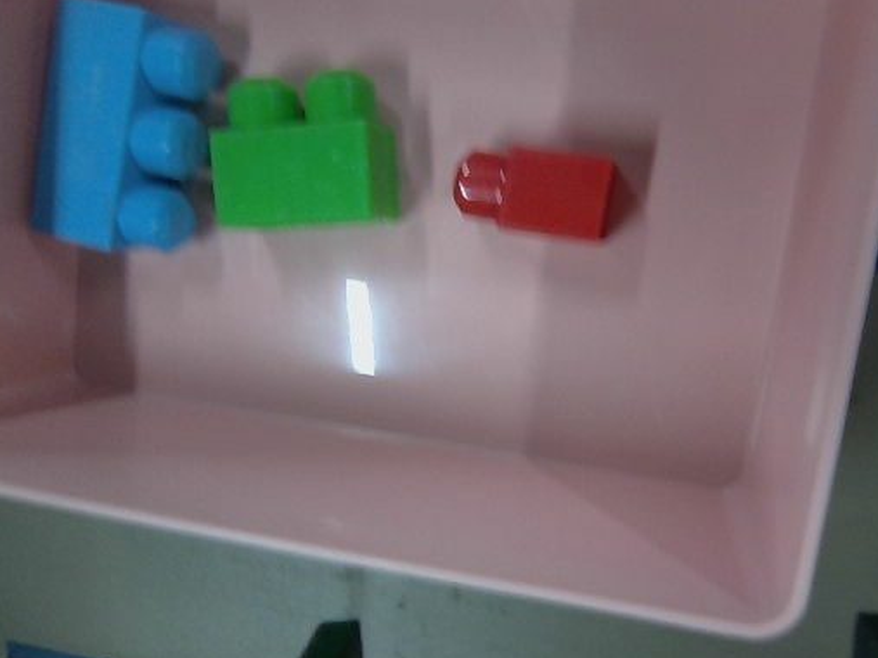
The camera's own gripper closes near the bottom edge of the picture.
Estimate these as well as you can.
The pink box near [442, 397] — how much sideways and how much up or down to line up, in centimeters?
Left 5.6 cm; up 1.6 cm.

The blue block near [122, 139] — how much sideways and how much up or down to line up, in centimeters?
Left 17.8 cm; up 12.1 cm.

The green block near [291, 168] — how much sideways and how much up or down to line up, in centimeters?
Left 10.7 cm; up 10.8 cm.

